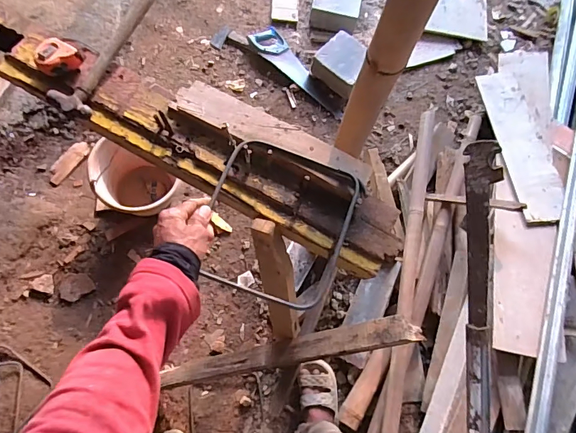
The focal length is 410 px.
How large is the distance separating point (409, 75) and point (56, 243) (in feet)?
5.193

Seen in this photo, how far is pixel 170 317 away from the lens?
0.428 m

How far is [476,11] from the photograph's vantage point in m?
2.009

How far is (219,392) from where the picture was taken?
1303 mm

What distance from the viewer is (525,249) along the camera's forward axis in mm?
1279

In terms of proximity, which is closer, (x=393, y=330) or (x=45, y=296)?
(x=393, y=330)

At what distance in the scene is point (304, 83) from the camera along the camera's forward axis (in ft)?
5.765

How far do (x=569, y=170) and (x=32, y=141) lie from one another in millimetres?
1944

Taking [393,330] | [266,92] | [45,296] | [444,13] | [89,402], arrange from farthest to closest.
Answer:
[444,13]
[266,92]
[45,296]
[393,330]
[89,402]

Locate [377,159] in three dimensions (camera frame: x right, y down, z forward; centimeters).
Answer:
(32.0, -20.6, 146.3)

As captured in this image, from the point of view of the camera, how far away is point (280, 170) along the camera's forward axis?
0.621m

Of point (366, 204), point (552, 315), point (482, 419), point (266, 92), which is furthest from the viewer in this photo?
point (266, 92)

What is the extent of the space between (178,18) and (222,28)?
7.90 inches

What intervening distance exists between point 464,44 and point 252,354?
1744mm

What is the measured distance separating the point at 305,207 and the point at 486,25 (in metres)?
1.922

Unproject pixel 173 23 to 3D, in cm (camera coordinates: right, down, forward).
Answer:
(-51.7, -86.5, 183.4)

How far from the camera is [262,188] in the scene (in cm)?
62.4

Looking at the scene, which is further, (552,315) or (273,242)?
(552,315)

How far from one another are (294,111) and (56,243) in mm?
1029

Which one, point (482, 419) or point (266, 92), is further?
point (266, 92)

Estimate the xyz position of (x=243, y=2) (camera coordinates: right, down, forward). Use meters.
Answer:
(-0.211, -1.016, 1.938)

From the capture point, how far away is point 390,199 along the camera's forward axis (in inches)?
58.04

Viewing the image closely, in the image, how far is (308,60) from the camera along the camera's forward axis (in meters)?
1.840
